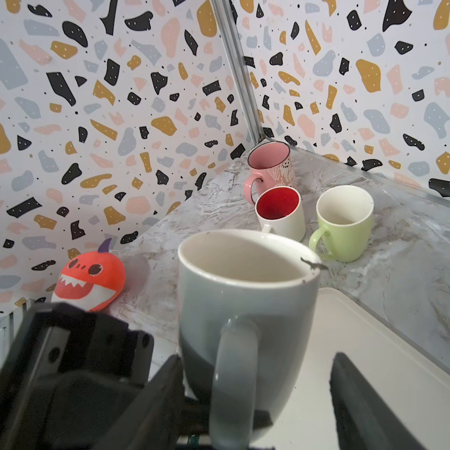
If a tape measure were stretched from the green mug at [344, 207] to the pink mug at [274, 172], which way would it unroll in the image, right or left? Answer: left
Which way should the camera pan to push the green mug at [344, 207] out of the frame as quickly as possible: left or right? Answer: left
